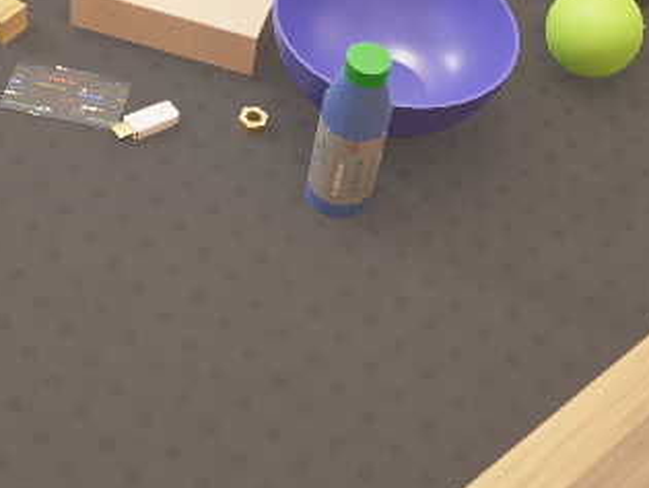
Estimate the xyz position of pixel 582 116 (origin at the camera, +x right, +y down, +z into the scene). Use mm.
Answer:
(212, -105, 982)

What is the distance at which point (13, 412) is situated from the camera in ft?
2.43

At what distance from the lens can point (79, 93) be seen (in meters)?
0.91

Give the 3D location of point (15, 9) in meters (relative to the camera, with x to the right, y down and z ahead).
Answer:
(-0.235, -0.179, 0.930)

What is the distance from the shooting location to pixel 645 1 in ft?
3.54

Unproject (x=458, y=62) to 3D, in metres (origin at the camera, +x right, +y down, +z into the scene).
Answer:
(0.108, -0.147, 0.970)

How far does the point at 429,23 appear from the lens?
985 millimetres

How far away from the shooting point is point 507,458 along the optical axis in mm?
376

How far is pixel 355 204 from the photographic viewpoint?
865 mm

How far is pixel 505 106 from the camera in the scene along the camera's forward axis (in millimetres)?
976

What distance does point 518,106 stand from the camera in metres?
0.98

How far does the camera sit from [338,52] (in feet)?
3.20
